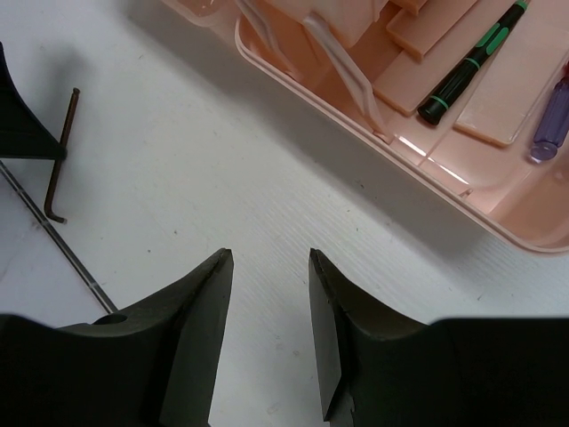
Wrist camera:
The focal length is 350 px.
the depth at pixel [36, 215]?
A) 174 mm B) 79 mm C) 382 mm D) 840 mm
Answer:
C)
What is the true 3D distance from pixel [277, 292] to pixel [36, 215]?
A) 427 mm B) 291 mm
Answer:
B)
does pixel [198, 305] sit closer to the lens than pixel [111, 132] does
A) Yes B) No
Answer:
A)
